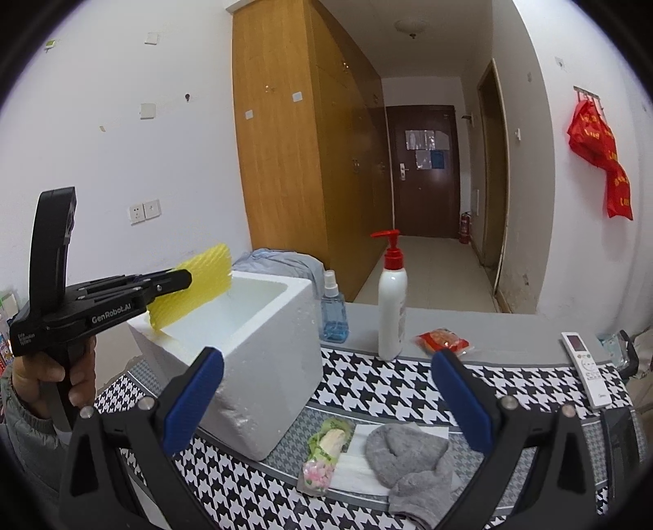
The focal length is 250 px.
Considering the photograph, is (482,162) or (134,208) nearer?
(134,208)

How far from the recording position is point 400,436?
0.725 ft

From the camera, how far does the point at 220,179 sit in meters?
1.360

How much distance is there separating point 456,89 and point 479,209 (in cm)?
190.0

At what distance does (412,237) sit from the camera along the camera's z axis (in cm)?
365.8

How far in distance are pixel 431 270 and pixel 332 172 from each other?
1.599 meters

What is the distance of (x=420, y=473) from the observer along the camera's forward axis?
0.170 m

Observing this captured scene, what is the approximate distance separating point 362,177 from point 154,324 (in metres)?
2.161

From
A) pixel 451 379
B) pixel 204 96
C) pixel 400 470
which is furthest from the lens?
pixel 204 96

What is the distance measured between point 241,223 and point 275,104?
2.694ft

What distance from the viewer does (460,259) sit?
2678 millimetres

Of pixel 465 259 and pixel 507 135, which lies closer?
pixel 507 135

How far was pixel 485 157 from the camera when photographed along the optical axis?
2.008 m

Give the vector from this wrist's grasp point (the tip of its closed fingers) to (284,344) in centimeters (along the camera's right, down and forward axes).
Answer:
(-4.5, 3.3, 12.1)

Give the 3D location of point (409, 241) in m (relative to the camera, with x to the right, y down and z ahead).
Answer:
(1.197, -0.527, 3.488)

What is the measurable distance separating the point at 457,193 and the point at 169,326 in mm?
3816

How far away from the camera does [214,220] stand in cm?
137.2

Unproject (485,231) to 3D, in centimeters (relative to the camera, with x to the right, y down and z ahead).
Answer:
(173.0, -50.3, 231.3)

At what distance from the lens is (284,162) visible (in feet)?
4.516

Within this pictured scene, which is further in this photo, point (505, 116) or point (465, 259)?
point (465, 259)

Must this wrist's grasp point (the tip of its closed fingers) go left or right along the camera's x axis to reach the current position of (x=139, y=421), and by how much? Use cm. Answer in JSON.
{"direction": "left", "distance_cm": 5.8}

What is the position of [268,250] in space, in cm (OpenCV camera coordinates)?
(-39.6, -18.1, 165.6)

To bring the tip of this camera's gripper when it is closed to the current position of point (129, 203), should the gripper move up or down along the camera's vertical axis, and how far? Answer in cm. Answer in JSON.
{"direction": "up", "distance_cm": 37.6}

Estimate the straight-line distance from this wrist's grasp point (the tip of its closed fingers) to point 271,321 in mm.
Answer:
113

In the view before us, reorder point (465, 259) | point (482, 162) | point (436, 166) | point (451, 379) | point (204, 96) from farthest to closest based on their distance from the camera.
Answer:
point (436, 166) > point (465, 259) > point (482, 162) > point (204, 96) > point (451, 379)

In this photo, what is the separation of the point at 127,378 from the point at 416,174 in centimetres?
382.9

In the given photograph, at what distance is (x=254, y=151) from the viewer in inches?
55.79
